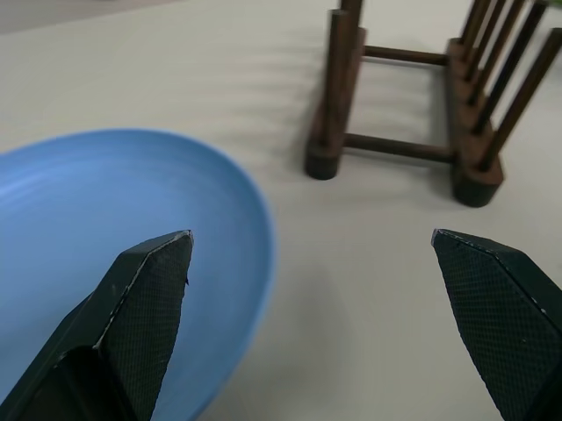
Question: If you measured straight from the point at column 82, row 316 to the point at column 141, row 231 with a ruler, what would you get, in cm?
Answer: about 11.9 centimetres

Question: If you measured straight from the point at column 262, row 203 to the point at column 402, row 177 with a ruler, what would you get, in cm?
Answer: about 10.1 centimetres

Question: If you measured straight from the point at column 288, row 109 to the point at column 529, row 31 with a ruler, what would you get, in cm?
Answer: about 15.2 centimetres

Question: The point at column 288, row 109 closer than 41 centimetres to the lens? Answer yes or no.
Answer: yes

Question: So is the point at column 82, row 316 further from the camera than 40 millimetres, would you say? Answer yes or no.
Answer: yes

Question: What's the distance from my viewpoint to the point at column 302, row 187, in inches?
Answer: about 8.1 inches

